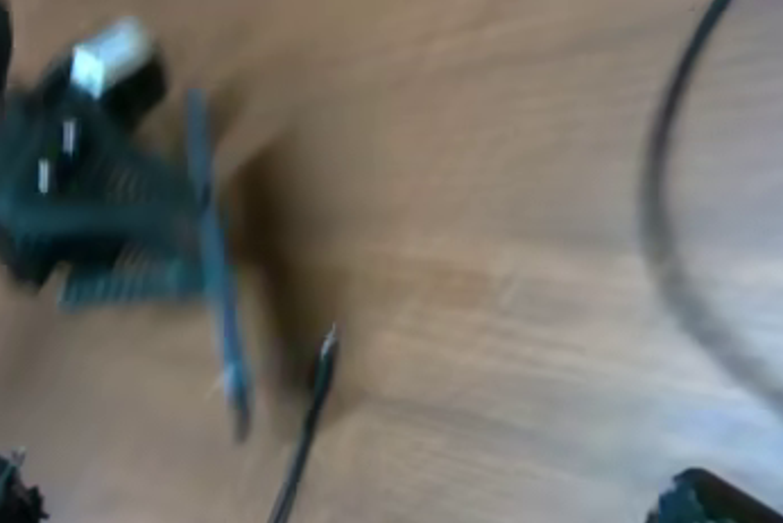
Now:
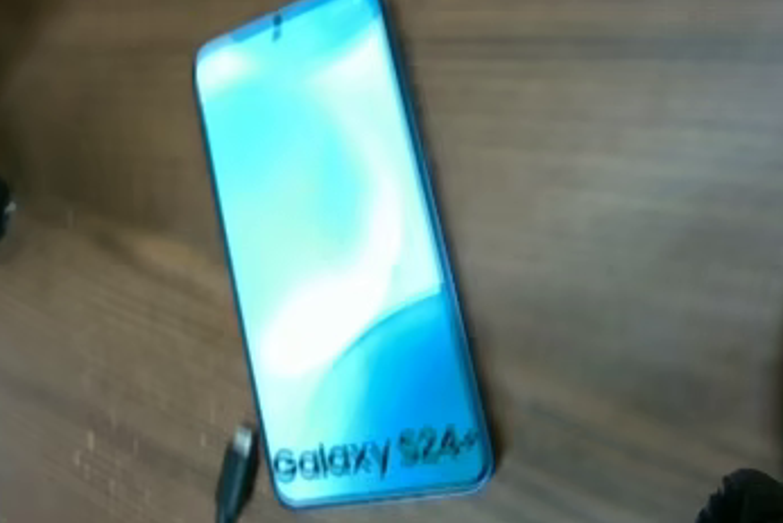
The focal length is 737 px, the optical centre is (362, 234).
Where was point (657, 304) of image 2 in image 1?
[582, 187]
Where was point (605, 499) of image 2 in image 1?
[565, 321]
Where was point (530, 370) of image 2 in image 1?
[509, 248]
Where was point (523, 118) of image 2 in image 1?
[492, 99]
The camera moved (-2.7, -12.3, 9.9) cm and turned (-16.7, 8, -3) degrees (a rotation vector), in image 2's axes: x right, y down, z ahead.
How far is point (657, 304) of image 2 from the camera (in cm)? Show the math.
In image 1: (582, 187)
Lens distortion: small
Without the rotation = (582, 187) rotated by (16.7, -8, 3) degrees = (491, -25)
Shift in y = -25 - 304 = -329 px
Pixels from centre = -25 - 234 = -259 px
Depth = (focal length * move down - pixels from centre * move ahead) / shift = (737 * (-12.3) - (-259) * 9.9) / (-329) = (-9065.1 - (-2564.1)) / (-329) = -6501 / (-329) = 19.8 cm
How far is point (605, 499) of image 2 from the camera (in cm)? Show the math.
In image 1: (565, 321)
Lens distortion: small
Without the rotation = (565, 321) rotated by (16.7, -8, 3) degrees = (459, 113)
Shift in y = 113 - 499 = -386 px
Pixels from centre = 113 - 234 = -121 px
Depth = (focal length * move down - pixels from centre * move ahead) / shift = (737 * (-12.3) - (-121) * 9.9) / (-386) = (-9065.1 - (-1197.9)) / (-386) = -7867.2 / (-386) = 20.4 cm
